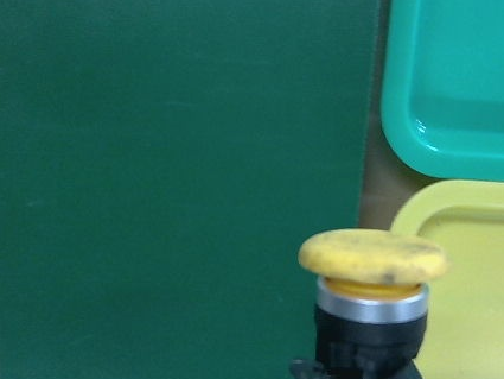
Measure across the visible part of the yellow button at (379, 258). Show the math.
Actual span ≈ 4.1 cm
Endpoints: (299, 251), (447, 264)
Span in the image = √((447 - 299)² + (264 - 251)²) = 149 px
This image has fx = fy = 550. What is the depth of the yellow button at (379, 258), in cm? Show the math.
Depth = focal length · actual span / span in the image = 550 · 4.1 / 149 = 15.1 cm
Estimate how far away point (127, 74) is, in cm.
21.3
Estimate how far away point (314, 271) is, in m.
0.149
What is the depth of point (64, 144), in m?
0.215
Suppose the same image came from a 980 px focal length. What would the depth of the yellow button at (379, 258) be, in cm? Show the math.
Depth = focal length · actual span / span in the image = 980 · 4.1 / 149 = 27.0 cm
